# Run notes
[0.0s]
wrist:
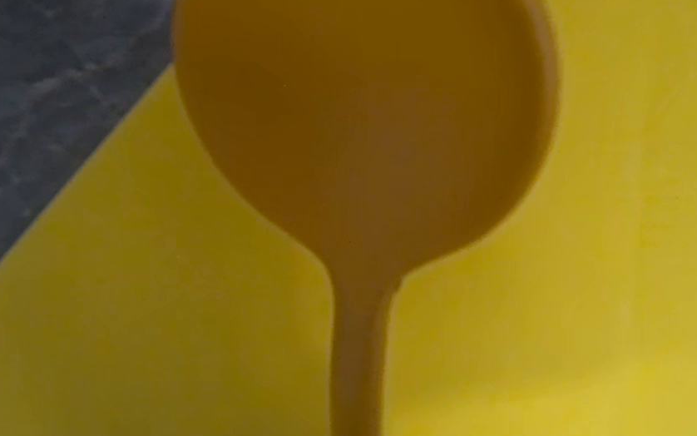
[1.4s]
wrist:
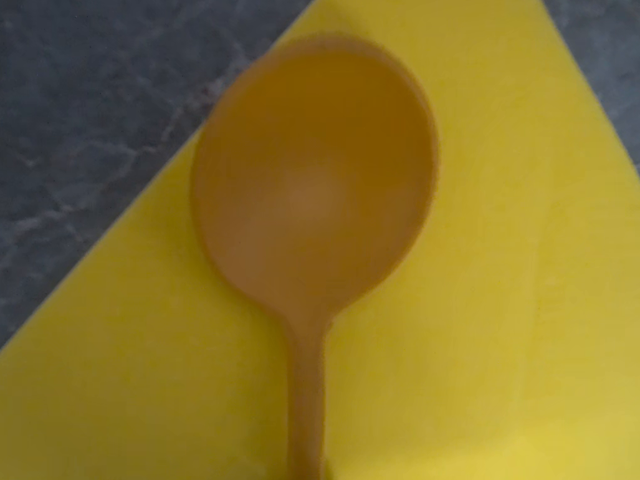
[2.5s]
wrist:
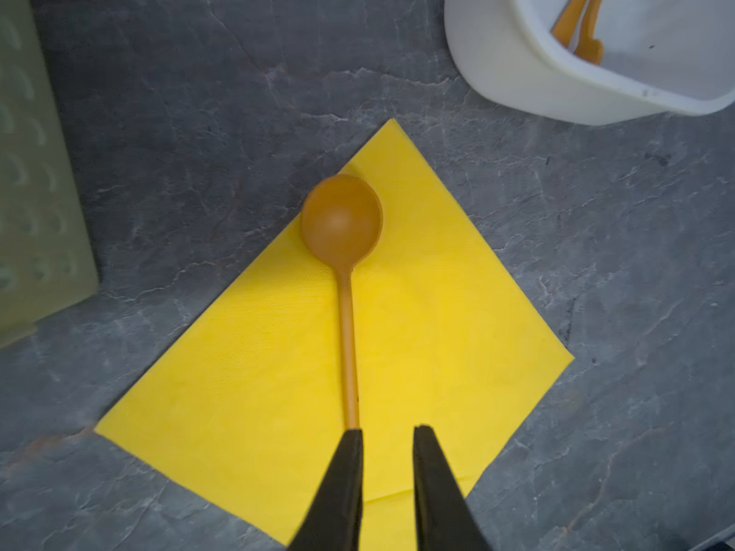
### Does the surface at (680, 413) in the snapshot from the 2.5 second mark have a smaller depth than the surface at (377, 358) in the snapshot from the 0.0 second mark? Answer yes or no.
no

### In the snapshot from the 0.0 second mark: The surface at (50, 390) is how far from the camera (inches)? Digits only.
3.7

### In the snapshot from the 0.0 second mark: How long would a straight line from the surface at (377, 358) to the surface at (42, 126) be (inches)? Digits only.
2.3

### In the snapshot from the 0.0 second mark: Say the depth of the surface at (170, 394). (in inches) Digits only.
3.8

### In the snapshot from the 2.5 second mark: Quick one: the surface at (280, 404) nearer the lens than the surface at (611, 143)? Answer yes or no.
yes

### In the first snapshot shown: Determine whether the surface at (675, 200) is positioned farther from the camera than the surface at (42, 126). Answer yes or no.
yes

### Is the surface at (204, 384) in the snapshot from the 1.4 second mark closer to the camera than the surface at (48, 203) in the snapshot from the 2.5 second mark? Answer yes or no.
yes

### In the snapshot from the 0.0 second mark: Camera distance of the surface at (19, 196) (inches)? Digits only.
3.4

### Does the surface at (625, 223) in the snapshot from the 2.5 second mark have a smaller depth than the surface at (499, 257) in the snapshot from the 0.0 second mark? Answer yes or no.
no

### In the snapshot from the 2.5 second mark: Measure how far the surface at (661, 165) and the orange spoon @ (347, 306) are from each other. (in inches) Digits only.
10.1

